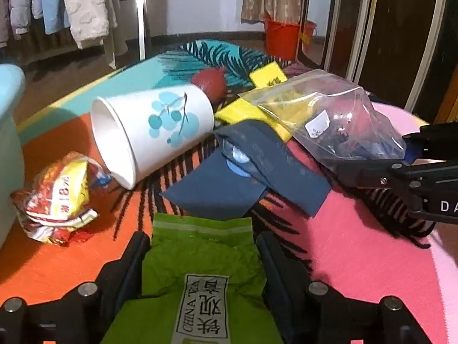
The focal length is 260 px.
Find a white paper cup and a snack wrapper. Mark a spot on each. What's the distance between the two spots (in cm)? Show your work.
White paper cup: at (142, 130), depth: about 17.2 cm
Snack wrapper: at (54, 207), depth: about 14.0 cm
Offset in the image plane: about 6.9 cm
Depth offset = 17.2 - 14.0 = 3.2 cm
Distance = sqrt(offset in the image plane^2 + depth offset^2) = sqrt(6.9^2 + 3.2^2) = 7.6 cm
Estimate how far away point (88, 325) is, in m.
0.061
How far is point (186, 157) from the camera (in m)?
0.231
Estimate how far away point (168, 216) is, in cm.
12.6
